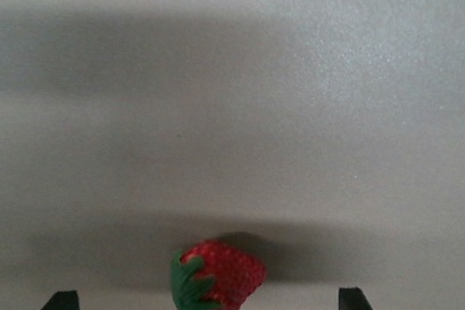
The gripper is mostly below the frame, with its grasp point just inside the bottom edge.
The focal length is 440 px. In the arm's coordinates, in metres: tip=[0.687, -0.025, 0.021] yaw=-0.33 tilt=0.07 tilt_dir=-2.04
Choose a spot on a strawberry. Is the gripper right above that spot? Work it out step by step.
Strawberry: at (215, 277)
Going straight down, the gripper lands at: (211, 291)
Offset right in the image: about 0.002 m
Offset up in the image: about 0.004 m
Image right, in the arm's axes = (cos(yaw), sin(yaw)) = (cos(-0.33), sin(-0.33)) = (0.946, -0.324)
Image up, in the arm's axes = (-sin(yaw), cos(yaw)) = (0.324, 0.946)
Move = offset right * image right + offset up * image up = 0.002 * (0.946, -0.324) + 0.004 * (0.324, 0.946) = (0.003, 0.003) m
Goal = tip + move = (0.687, -0.025) + (0.003, 0.003) = (0.690, -0.022) m
Length of the move = sqrt(0.003^2 + 0.003^2) = 0.004 m
Lined up (within 0.02 m)? 0.004 < 0.02, so yes
